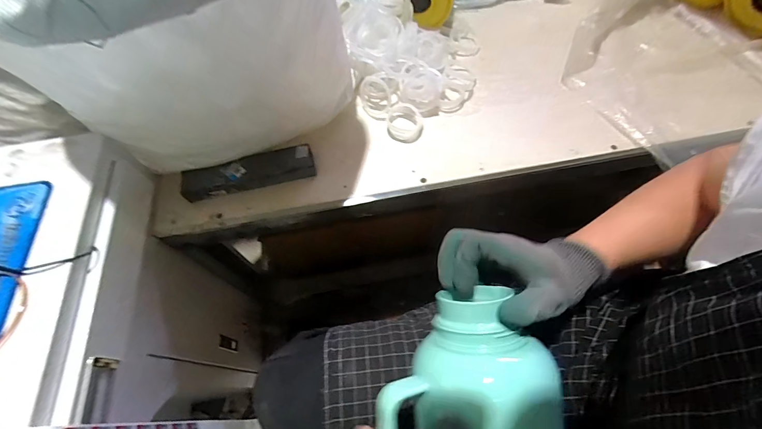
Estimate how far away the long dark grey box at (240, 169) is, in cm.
53.9
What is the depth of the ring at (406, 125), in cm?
59.4
